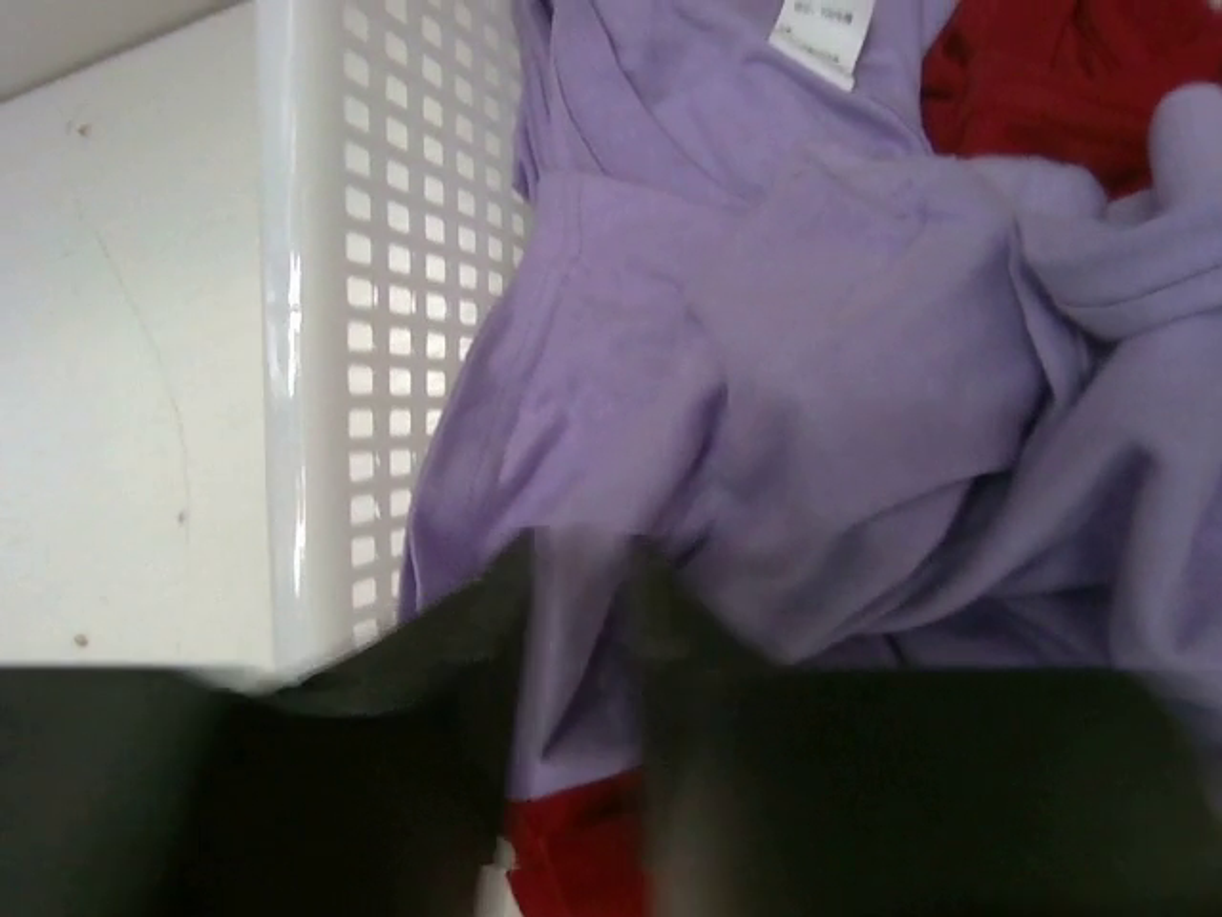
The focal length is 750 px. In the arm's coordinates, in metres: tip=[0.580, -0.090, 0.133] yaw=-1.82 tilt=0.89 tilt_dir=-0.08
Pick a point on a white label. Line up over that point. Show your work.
White label: pixel (821, 33)
Going straight down, the gripper lands at: (605, 540)
Error right in the picture ≈ 0.050 m
Error up in the picture ≈ 0.135 m
Picture right, in the arm's axes = (cos(yaw), sin(yaw)) = (cos(-1.82), sin(-1.82)) = (-0.247, -0.969)
Picture up, in the arm's axes = (-sin(yaw), cos(yaw)) = (0.969, -0.247)
Move = error right * picture right + error up * picture up = 0.050 * (-0.247, -0.969) + 0.135 * (0.969, -0.247) = (0.118, -0.082) m
Goal = tip + move = (0.580, -0.090) + (0.118, -0.082) = (0.698, -0.172) m
Distance to move = sqrt(0.118^2 + (-0.082)^2) = 0.144 m
Lined up to begin with (within 0.02 m)? 0.144 >= 0.02, so no
